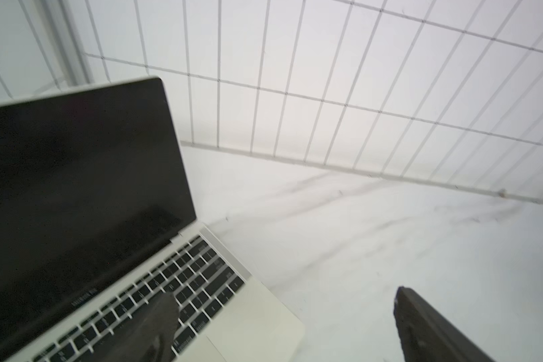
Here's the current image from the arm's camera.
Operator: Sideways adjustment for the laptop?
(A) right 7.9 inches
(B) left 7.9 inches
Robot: (B)
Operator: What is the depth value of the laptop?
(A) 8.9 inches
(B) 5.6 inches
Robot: (A)
